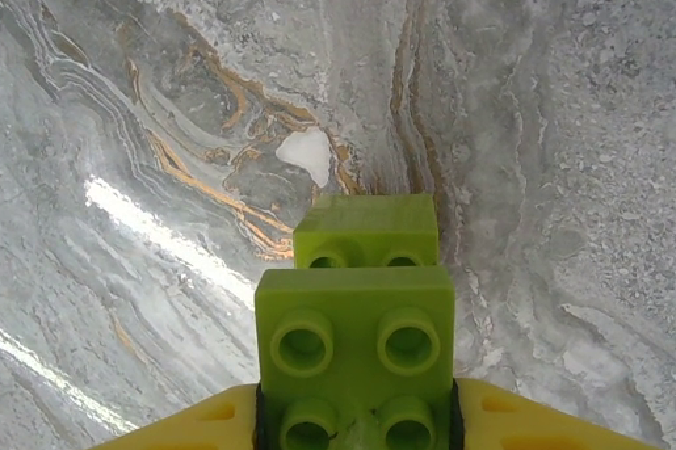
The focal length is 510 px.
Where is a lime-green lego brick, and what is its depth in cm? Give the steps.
Location: (348, 231)
Opposite edges: (294, 232), (437, 230)
Span in the image = √((437 − 294)² + (232 − 230)²) = 143 px
Physical span ≈ 3.1 cm
Depth = focal length × physical span / span in the image = 510 × 3.1 / 143 = 11.1 cm
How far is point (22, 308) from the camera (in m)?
0.216
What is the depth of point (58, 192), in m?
0.199
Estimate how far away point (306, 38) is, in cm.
17.4
